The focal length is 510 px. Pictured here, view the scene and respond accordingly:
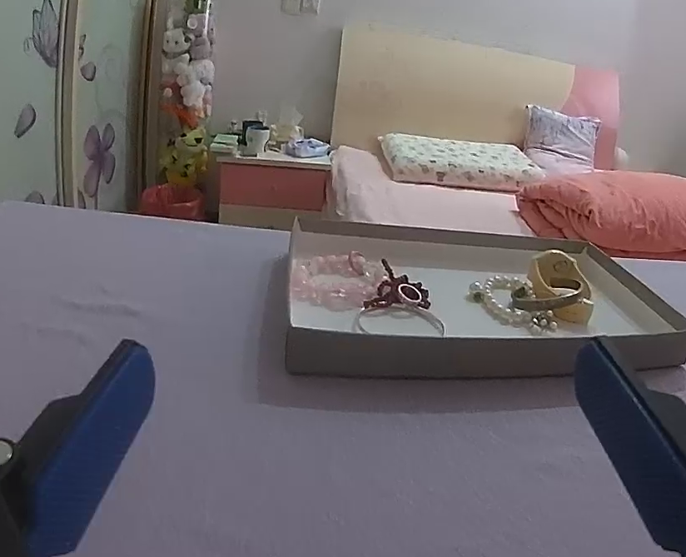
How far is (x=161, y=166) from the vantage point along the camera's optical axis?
211.7 cm

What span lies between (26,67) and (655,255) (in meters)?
1.813

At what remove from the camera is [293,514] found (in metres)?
0.223

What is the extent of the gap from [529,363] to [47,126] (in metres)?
1.449

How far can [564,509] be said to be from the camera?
0.230 m

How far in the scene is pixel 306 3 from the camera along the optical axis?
204.1 centimetres

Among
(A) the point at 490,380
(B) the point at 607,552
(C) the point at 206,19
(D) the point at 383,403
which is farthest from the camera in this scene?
(C) the point at 206,19

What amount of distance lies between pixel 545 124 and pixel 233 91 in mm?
1464

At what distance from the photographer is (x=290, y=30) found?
208.6 centimetres

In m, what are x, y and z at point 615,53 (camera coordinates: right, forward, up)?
(1.446, 2.232, 1.147)

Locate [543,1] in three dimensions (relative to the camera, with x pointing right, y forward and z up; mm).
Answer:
(985, 2100, 1335)

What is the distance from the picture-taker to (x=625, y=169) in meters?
2.401

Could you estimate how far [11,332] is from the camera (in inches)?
12.05

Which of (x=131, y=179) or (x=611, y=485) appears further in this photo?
(x=131, y=179)

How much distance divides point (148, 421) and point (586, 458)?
25.0 cm

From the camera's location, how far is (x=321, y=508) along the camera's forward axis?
0.228 m

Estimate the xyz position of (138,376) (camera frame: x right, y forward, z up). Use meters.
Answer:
(-0.044, 0.102, -0.022)

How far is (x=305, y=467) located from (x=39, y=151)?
1377 millimetres

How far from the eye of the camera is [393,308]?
0.417 metres

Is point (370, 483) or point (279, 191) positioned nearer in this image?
point (370, 483)

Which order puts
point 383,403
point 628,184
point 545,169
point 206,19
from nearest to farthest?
point 383,403 → point 628,184 → point 206,19 → point 545,169

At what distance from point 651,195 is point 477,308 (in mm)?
1196

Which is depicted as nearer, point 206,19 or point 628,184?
point 628,184
